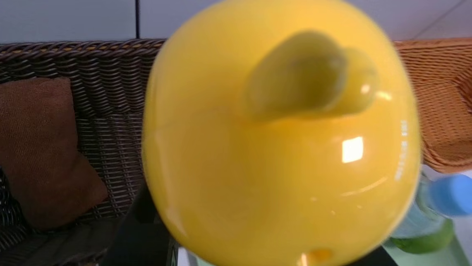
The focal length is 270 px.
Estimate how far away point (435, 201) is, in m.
0.213
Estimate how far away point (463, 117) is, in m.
0.487
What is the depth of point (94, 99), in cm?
30.4
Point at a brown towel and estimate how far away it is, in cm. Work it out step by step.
Position in the image: (20, 115)
Opposite edges: (8, 82), (84, 212)
Size in pixels = √((84 − 8)² + (212 − 82)²) = 151 px
Actual size ≈ 13.3 cm
Depth = focal length × actual size ÷ size in pixels = 270 × 13.3 ÷ 151 = 23.8 cm
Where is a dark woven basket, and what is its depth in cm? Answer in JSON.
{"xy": [3, 258], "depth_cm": 21.5}
